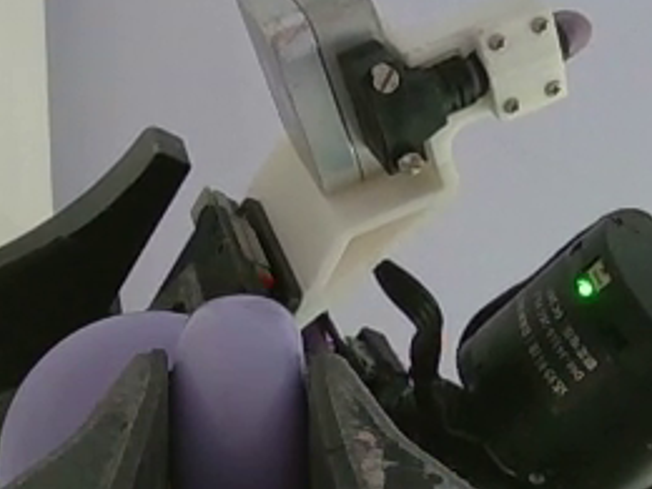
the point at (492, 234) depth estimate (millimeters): 825
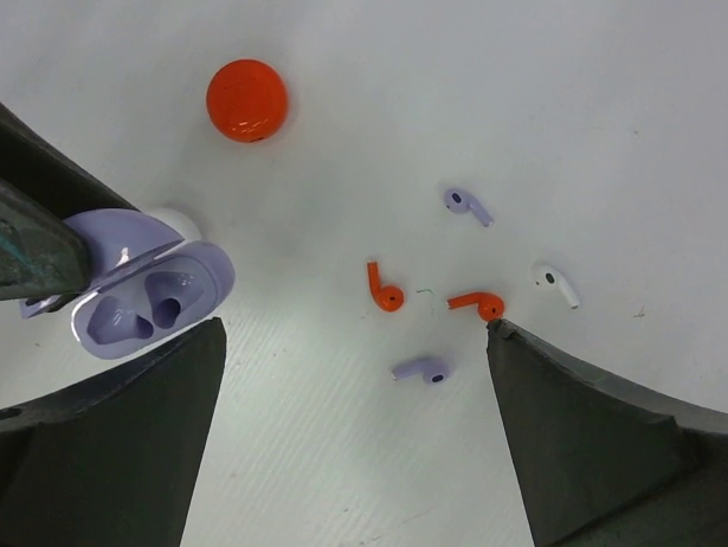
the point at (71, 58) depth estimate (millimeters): 298
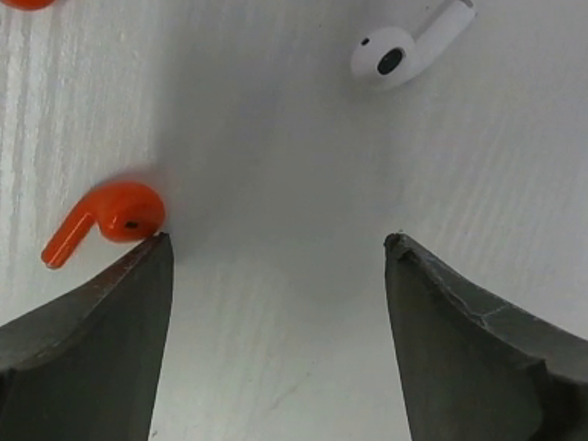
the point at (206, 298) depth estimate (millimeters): 160
